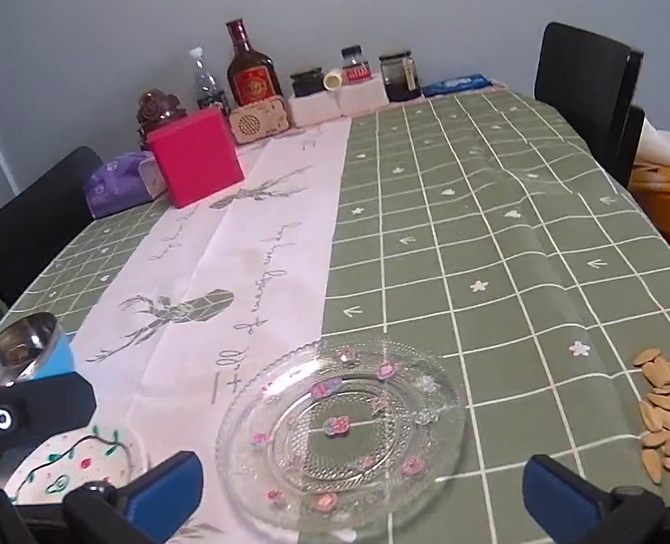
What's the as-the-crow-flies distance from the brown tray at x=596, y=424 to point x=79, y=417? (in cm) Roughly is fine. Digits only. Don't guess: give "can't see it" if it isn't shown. can't see it
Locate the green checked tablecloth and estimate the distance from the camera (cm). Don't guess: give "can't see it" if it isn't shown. x=507, y=261, 38 cm
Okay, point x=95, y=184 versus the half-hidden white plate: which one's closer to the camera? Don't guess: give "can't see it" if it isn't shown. half-hidden white plate
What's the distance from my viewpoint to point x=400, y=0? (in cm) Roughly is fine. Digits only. 90
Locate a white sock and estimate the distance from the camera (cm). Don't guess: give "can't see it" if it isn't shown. can't see it
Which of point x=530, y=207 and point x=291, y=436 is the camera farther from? point x=530, y=207
